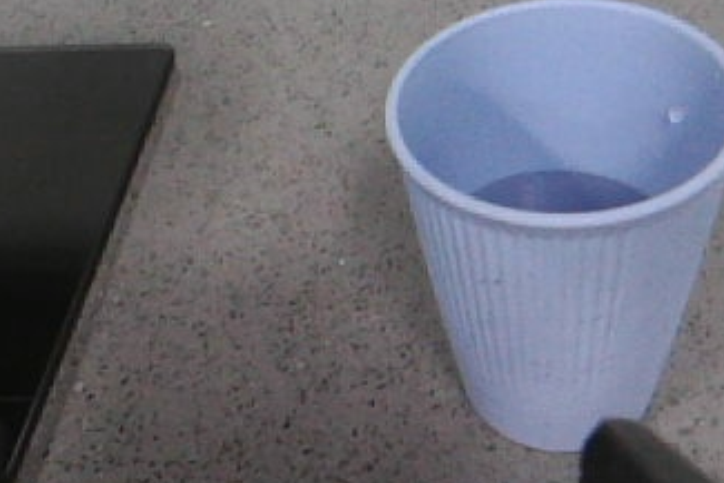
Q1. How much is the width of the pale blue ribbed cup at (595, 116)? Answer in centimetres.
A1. 7 cm

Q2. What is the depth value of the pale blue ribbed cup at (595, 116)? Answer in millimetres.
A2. 295 mm

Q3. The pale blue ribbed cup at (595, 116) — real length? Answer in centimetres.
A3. 11 cm

